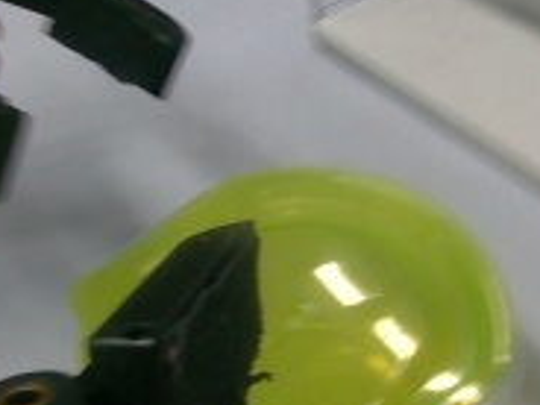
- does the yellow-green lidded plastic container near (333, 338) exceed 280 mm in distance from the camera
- No.
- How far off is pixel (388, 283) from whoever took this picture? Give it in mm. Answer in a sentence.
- Measured from the camera, pixel (388, 283) is 178 mm away.
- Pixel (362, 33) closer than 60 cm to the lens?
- Yes.
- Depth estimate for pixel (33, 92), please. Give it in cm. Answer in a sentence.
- From the viewpoint of this photo, pixel (33, 92) is 36.9 cm away.
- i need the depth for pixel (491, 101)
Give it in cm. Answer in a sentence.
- Pixel (491, 101) lies at roughly 29.1 cm from the camera.
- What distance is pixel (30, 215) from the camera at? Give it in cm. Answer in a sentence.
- The z-distance from the camera to pixel (30, 215) is 30.0 cm.
